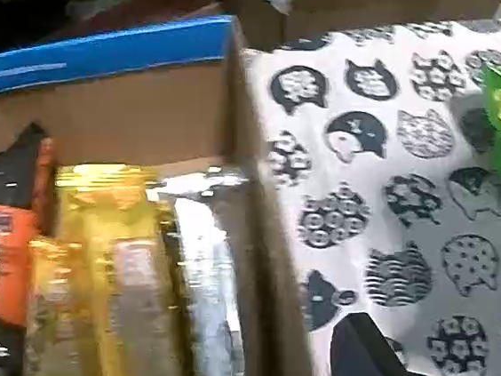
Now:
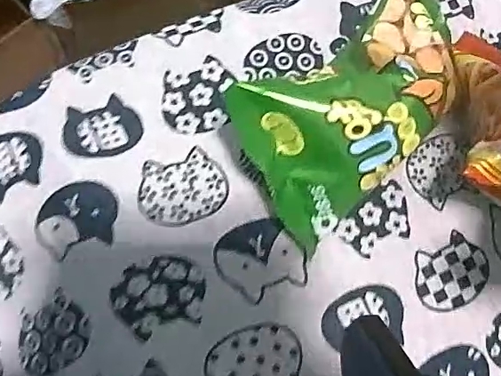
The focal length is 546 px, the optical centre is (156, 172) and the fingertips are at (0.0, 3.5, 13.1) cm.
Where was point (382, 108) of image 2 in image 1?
out of view
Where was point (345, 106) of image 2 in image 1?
out of view
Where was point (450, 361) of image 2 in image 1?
out of view
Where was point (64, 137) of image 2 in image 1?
[345, 79]
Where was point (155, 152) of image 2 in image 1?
[407, 106]
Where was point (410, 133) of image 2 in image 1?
out of view
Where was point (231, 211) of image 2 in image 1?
[456, 157]
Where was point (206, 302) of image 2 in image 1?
[442, 212]
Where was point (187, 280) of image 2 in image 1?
[431, 194]
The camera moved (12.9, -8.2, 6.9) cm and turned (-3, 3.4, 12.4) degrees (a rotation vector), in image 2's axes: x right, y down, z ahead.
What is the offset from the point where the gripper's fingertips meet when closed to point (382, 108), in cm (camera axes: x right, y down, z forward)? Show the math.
In image 1: out of view, so can't triangulate
Depth: about 20.5 cm
Right of the camera: about 9.1 cm
Down from the camera: about -2.6 cm
From the fingertips = (right, down, depth) - fingertips = (9.1, -2.6, 20.5) - (0.0, 3.5, 13.1) = (9.1, -6.1, 7.4) cm
If I closed now, would that point be between the fingertips? no
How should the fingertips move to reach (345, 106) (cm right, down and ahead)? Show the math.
In image 1: out of view, so can't triangulate
Depth: about 20.7 cm
Right of the camera: about 7.5 cm
Down from the camera: about -2.6 cm
From the fingertips = (right, down, depth) - fingertips = (7.5, -2.6, 20.7) - (0.0, 3.5, 13.1) = (7.5, -6.1, 7.6) cm
If I closed now, would that point be between the fingertips? no
